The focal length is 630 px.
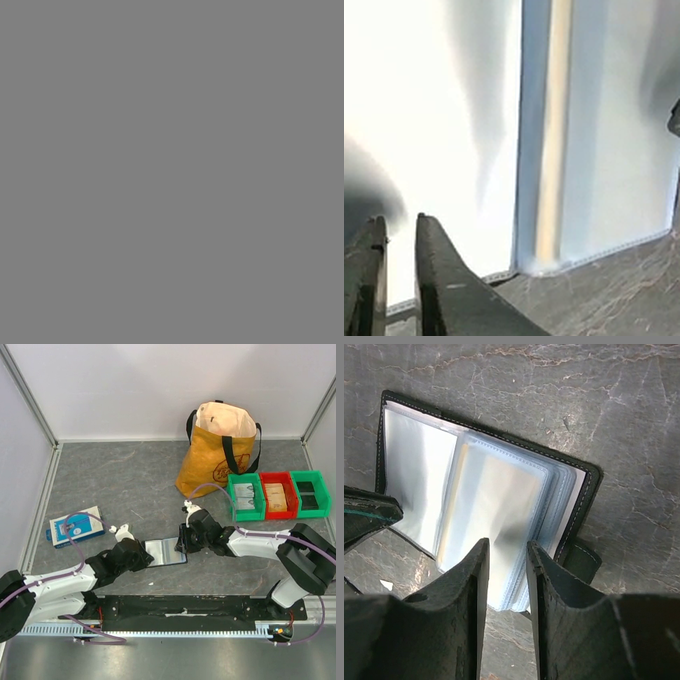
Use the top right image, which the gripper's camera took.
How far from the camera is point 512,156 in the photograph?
16.9cm

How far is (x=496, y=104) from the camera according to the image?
161 mm

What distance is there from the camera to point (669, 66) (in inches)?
7.65

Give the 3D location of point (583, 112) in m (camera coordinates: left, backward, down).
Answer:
(-0.019, -0.175, -0.015)

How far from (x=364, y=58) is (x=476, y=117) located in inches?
1.40

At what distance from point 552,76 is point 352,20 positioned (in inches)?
2.23

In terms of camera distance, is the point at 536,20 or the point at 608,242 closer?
the point at 536,20

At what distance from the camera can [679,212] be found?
0.251 meters

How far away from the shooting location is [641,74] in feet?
0.611

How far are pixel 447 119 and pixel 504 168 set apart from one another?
0.97 inches

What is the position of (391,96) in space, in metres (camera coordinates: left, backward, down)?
(0.027, -0.140, -0.016)

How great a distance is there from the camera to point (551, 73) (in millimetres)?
163

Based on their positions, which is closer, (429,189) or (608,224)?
(429,189)

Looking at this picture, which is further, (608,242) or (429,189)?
(608,242)

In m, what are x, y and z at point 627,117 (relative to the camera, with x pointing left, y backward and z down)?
(-0.032, -0.188, -0.015)

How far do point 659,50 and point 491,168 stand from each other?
0.207ft

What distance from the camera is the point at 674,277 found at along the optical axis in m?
0.261

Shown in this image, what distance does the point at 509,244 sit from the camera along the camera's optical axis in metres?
0.178

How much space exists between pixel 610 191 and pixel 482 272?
0.046 meters

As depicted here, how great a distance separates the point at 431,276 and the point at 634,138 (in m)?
0.103

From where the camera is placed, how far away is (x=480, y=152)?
0.162m
